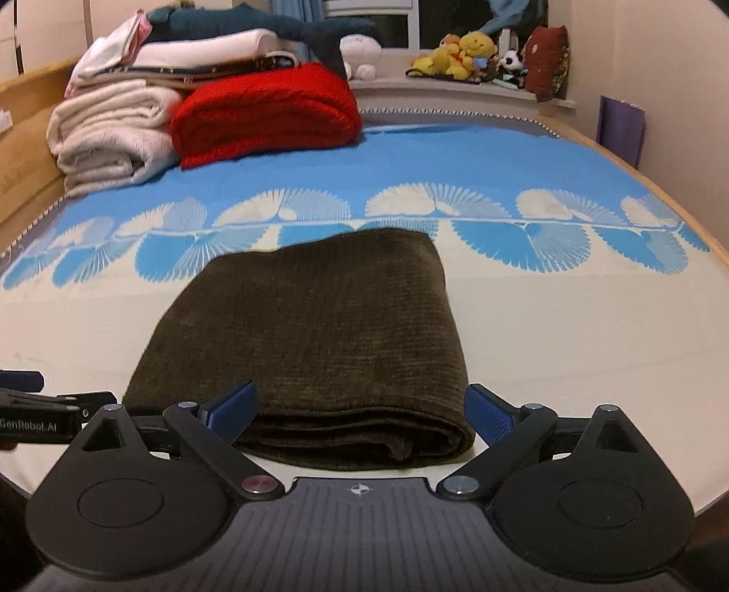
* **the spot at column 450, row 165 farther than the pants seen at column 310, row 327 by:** 47.2 cm
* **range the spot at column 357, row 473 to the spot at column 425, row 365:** 11.3 cm
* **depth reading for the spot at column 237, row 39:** 80.4 cm
